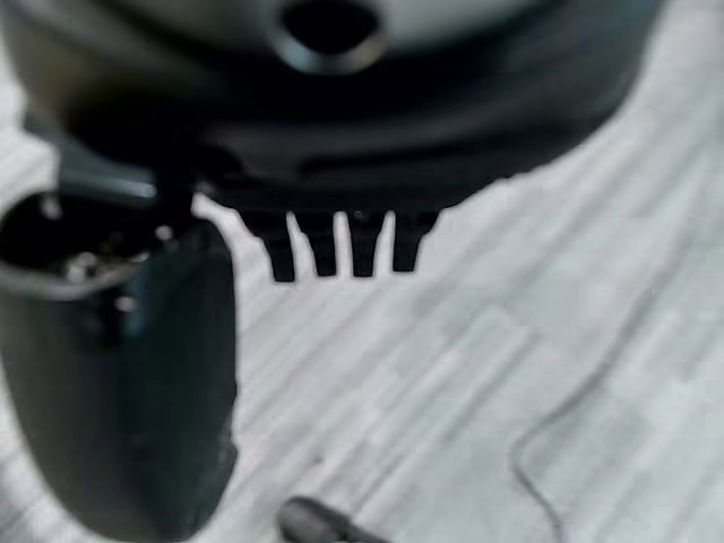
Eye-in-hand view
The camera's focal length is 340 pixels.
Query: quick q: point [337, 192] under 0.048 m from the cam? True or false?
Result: False.
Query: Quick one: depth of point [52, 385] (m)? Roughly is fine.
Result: 0.06
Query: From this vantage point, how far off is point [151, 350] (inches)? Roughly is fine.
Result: 3
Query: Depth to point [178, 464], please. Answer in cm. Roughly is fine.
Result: 9
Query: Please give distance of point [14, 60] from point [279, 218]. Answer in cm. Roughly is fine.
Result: 7
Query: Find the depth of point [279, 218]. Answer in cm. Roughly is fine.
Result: 11
